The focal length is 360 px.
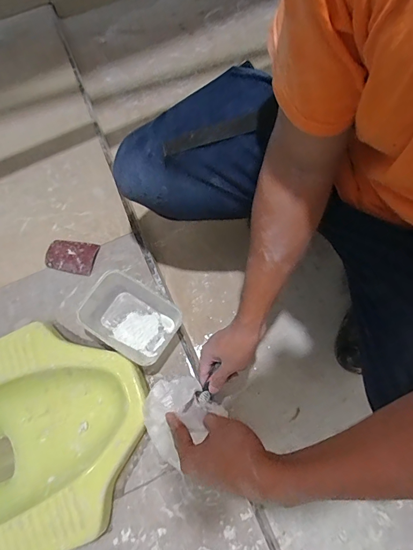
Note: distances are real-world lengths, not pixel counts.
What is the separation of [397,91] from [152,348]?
1.790 ft

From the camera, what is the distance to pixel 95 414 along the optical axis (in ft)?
2.089

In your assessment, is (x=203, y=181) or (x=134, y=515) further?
(x=134, y=515)

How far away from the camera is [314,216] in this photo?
458 millimetres

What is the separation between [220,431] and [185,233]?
529 mm

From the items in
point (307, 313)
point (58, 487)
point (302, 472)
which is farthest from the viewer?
point (307, 313)

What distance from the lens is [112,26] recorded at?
1047 mm

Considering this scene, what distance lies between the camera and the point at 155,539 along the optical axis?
56.9cm

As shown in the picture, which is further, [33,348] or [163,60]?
[163,60]

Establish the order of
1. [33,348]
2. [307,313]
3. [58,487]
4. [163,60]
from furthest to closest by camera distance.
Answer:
1. [163,60]
2. [307,313]
3. [33,348]
4. [58,487]

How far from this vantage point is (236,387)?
71.3 cm

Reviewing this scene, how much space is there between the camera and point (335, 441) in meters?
0.348

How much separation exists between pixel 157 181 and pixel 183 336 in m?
0.298

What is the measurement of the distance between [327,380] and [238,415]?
193 mm

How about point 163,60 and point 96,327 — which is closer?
point 96,327

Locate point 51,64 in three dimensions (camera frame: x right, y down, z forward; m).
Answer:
(-0.438, -0.595, 1.003)

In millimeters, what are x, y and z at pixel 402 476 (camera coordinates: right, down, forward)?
(167, 172, 303)

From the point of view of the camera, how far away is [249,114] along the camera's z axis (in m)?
0.490

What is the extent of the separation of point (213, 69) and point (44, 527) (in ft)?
3.581

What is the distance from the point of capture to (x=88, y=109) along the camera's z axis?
882mm

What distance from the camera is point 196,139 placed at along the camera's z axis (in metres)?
0.497

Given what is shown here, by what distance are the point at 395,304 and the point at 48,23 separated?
3.788ft

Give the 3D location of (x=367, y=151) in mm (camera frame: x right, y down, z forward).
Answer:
(166, -128, 367)
